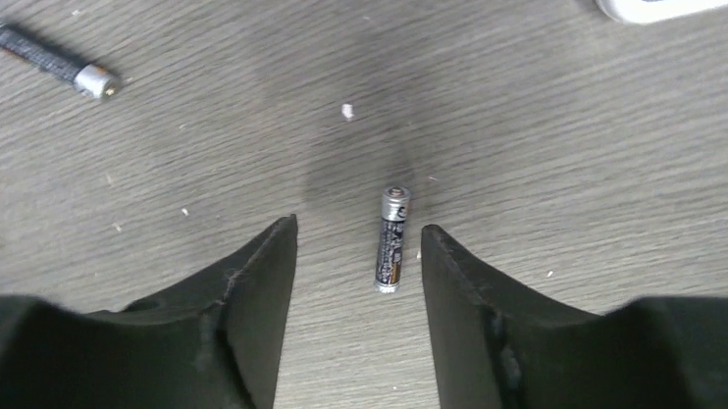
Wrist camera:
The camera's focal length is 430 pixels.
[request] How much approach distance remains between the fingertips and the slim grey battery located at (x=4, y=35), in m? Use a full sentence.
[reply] The fingertips would draw level with the slim grey battery located at (x=4, y=35) after a forward move of 0.043 metres.
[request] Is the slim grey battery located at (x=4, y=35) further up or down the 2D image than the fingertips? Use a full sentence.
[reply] In the 2D image, the slim grey battery located at (x=4, y=35) appears further up.
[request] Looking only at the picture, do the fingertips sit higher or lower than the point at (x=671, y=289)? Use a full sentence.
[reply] In the picture, the fingertips appear higher than the point at (x=671, y=289).
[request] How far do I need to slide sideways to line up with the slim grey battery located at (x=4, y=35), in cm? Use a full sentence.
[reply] The sideways correction needed to align the end effector with the slim grey battery located at (x=4, y=35) is 11.6 centimetres to the left.
